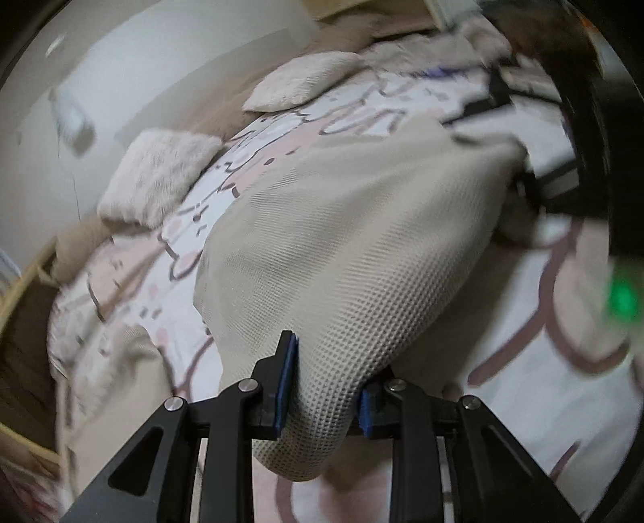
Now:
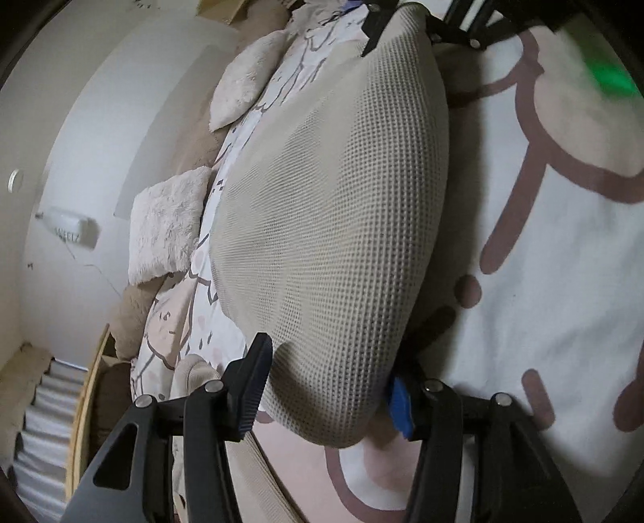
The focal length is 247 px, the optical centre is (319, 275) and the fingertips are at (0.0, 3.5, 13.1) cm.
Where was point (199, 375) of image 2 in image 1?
[141, 352]
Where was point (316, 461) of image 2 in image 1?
[265, 487]
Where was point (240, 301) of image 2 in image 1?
[222, 305]
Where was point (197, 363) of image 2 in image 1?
[143, 338]
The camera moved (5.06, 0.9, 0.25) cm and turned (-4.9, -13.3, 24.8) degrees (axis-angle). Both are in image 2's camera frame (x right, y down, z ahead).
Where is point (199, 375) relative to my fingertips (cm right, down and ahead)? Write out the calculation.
Same point in image 1: (141, 352)
Lens distortion: too large to triangulate
Depth by eye ~ 26.0 cm
Right of the camera ~ -14.8 cm
Down from the camera ~ 12.4 cm
Offset = (right, down, depth) - fingertips = (-14.8, 12.4, 26.0) - (0.0, 3.5, 13.1) = (-14.8, 8.9, 12.9) cm
Between the fingers? no
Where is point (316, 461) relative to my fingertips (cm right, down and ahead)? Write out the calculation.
Same point in image 1: (265, 487)
Lens distortion: too large to triangulate
Depth by eye ~ 12.0 cm
Right of the camera ~ -0.2 cm
Down from the camera ~ 11.4 cm
Offset = (right, down, depth) - fingertips = (-0.2, 11.4, 12.0) - (0.0, 3.5, 13.1) = (-0.2, 7.9, -1.1) cm
Between the fingers? no
